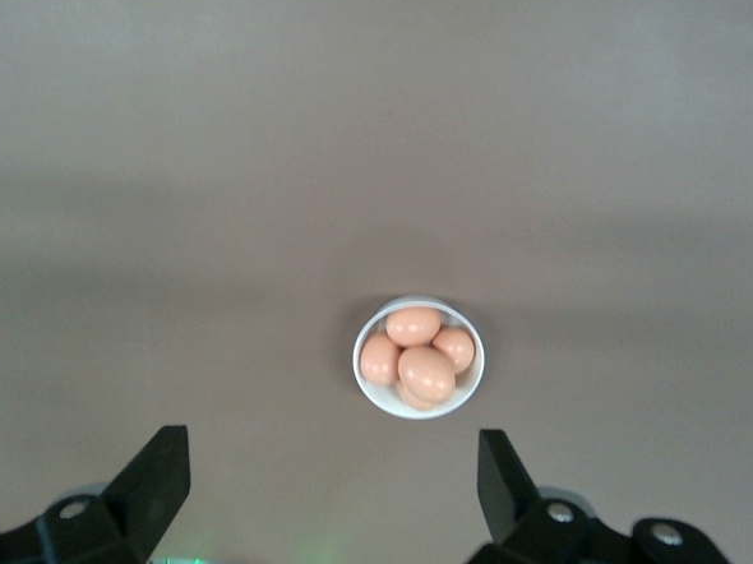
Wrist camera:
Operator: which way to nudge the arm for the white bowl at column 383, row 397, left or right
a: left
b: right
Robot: b
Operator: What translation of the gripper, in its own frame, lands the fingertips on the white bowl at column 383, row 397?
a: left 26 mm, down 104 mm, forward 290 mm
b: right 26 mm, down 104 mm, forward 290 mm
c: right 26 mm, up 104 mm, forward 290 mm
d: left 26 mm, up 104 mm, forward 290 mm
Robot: b
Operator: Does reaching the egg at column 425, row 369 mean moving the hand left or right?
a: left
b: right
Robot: b
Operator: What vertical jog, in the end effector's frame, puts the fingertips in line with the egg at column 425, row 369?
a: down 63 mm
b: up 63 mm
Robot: a
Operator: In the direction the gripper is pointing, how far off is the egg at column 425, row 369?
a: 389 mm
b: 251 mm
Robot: b
